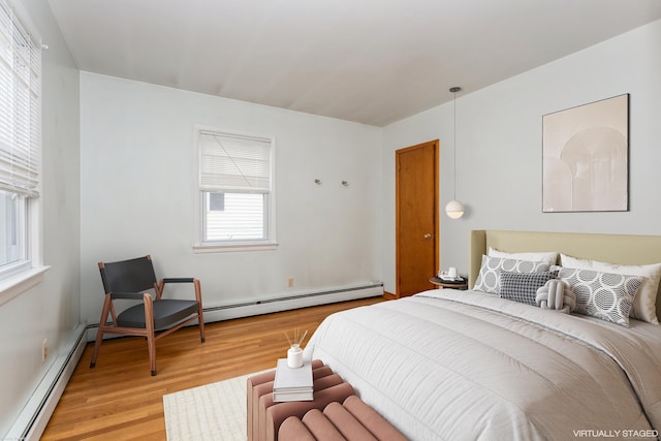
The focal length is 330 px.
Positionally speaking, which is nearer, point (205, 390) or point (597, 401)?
point (597, 401)

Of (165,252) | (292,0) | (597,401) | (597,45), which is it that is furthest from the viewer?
(165,252)

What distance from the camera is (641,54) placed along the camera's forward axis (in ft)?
7.93

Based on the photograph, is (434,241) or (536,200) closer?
(536,200)

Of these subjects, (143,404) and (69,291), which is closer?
(143,404)

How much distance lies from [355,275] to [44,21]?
13.4ft

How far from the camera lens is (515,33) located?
2467mm

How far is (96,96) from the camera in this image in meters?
3.20

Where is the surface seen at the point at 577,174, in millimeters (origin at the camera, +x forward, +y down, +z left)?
(2773, -390, -2077)

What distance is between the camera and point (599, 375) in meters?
1.43

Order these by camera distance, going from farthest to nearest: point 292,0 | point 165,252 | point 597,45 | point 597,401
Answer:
point 165,252 > point 597,45 > point 292,0 > point 597,401

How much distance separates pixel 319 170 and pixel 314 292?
5.42 ft

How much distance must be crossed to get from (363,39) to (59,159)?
2.48m

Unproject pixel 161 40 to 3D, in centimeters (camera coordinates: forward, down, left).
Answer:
(262, -143, 134)

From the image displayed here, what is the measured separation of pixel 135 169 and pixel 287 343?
2336 millimetres

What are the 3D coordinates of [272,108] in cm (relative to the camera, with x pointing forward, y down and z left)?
(415, -140, 73)

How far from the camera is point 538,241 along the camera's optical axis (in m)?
2.91

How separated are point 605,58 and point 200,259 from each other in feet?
13.7

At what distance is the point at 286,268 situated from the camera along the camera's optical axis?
428 cm

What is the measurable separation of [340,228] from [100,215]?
280 centimetres

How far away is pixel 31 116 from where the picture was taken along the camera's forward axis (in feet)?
6.40

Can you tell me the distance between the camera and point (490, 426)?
1149mm

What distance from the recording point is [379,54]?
9.18 ft
